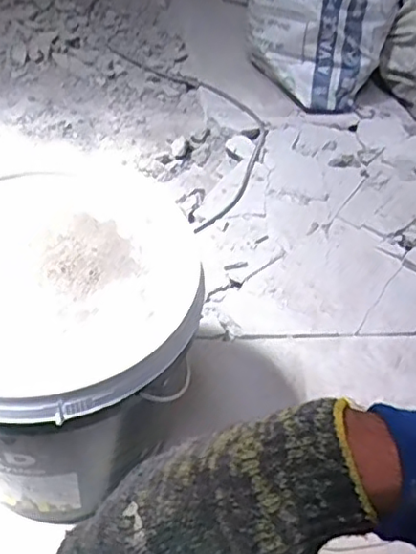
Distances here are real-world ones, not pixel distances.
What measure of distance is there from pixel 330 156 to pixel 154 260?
31.25 inches

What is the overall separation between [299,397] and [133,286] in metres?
0.406

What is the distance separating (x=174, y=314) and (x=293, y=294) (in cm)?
51.6

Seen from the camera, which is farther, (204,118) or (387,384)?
(204,118)

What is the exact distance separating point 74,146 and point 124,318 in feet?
2.688

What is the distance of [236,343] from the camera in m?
0.955

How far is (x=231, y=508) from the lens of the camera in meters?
0.246

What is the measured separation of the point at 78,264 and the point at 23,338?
0.094 m

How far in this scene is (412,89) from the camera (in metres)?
1.433

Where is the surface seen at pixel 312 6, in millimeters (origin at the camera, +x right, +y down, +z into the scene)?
(208, -538, 1317)

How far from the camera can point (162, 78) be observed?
150.6 centimetres

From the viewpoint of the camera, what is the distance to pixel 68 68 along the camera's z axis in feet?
4.866

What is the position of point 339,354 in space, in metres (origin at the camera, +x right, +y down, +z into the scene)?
(0.203, 0.123, 0.970)

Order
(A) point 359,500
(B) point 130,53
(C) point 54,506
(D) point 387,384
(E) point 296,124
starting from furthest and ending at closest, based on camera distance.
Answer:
(B) point 130,53
(E) point 296,124
(D) point 387,384
(C) point 54,506
(A) point 359,500

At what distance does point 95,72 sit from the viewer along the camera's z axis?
4.886 ft

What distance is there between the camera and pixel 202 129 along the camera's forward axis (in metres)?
1.369

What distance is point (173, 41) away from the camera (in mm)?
1628

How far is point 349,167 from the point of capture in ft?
4.188

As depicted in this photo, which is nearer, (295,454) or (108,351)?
(295,454)

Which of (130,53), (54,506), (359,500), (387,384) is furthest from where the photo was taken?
(130,53)

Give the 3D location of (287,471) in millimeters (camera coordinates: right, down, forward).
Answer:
(32, 79, 248)

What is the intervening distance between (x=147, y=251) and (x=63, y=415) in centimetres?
19.0

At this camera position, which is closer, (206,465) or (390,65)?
(206,465)
